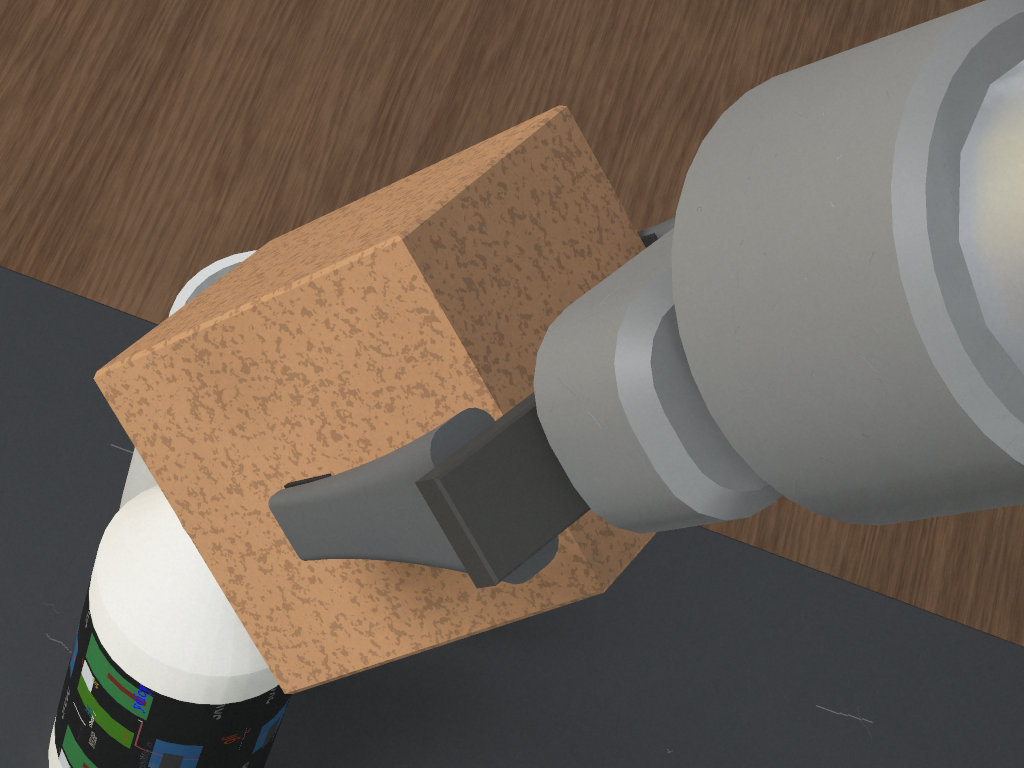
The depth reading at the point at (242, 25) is 83.1 in.
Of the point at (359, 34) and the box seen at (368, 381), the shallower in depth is the box seen at (368, 381).
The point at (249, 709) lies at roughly 29.3 in from the camera.
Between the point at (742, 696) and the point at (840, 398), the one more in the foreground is the point at (840, 398).
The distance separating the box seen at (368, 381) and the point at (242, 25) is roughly 66.0 in.
